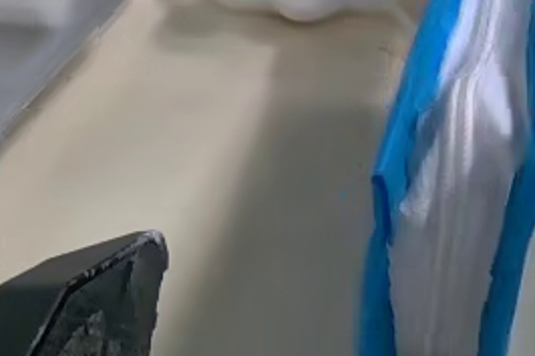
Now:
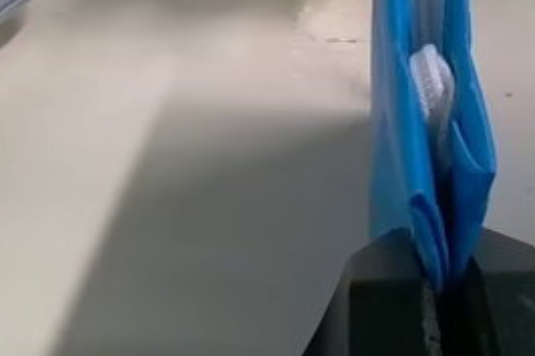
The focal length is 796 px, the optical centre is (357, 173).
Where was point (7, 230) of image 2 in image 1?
hidden
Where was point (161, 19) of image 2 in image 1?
[224, 34]
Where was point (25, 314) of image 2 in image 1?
hidden
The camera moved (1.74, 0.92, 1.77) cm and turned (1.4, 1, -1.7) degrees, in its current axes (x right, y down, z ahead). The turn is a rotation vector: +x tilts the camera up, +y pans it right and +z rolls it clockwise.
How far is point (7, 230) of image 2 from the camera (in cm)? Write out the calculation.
Same point in image 1: hidden, so can't triangulate
Depth ≈ 19.2 cm
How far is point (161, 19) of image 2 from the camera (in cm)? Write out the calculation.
Same point in image 1: (224, 34)
Lens distortion: small
With the camera's turn undone = (224, 34) rotated by (-1.4, -1, 1.7) degrees = (214, 49)
Parallax in x = 214 - 161 = 53 px
Pixels from centre = 214 - 357 = -143 px
Depth = (focal length × move right - pixels from centre × move ahead) / parallax = (796 × 1.74 - (-143) × 1.77) / 53 = (1385.04 - (-253.11)) / 53 = 1638.15 / 53 = 30.9 cm
